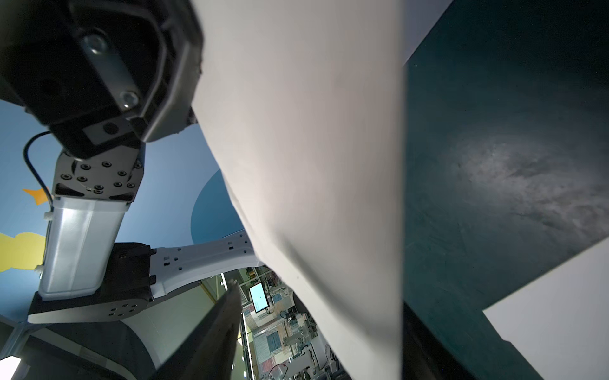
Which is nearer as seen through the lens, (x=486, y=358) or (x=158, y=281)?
(x=486, y=358)

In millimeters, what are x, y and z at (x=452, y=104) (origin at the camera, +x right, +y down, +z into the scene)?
(92, -43, 133)

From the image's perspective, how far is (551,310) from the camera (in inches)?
4.58

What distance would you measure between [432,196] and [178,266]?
393mm

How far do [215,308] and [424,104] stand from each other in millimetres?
167

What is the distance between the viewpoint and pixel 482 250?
0.474 ft

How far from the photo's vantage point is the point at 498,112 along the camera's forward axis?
0.11 m

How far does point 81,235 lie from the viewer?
237mm

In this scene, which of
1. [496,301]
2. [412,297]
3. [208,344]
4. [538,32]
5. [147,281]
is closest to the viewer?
[208,344]

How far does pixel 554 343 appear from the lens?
0.395 ft

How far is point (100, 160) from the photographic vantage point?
0.20 m

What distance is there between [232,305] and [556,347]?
7.03 inches

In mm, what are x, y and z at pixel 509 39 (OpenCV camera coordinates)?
(95, -60, 99)

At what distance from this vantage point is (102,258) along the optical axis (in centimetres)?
27.2

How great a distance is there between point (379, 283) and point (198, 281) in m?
0.42

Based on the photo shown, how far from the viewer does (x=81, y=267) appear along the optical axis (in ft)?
0.86

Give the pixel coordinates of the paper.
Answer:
[313, 148]

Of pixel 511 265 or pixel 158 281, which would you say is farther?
pixel 158 281
